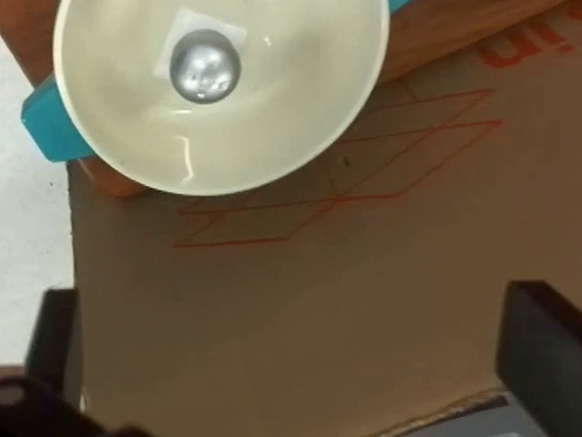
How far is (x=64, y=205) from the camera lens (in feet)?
4.08

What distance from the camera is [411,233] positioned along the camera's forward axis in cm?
31.2

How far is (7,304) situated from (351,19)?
1.19 metres

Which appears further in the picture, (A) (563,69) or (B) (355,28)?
(A) (563,69)

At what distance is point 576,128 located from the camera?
12.75 inches

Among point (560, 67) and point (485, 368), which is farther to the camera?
point (560, 67)

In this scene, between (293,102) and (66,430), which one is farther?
(293,102)

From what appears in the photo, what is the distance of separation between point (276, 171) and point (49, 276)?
3.605 feet

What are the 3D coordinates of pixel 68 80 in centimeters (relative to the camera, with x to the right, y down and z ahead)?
(-8.4, -5.3, 28.7)

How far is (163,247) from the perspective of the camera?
0.36 meters

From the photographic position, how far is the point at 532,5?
376 millimetres

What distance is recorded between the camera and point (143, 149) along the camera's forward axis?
1.016 ft

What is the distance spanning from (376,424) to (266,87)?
14.2cm

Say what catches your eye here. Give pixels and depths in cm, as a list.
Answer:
- pale lid (287, 115): 31.5 cm
- round silver knob (204, 67): 26.8 cm

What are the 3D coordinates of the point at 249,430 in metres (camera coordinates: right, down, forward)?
(-0.015, 0.073, 0.270)

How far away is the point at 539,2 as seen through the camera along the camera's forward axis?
37.6cm

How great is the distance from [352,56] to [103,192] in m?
0.17

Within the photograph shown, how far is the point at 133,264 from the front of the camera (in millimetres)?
357
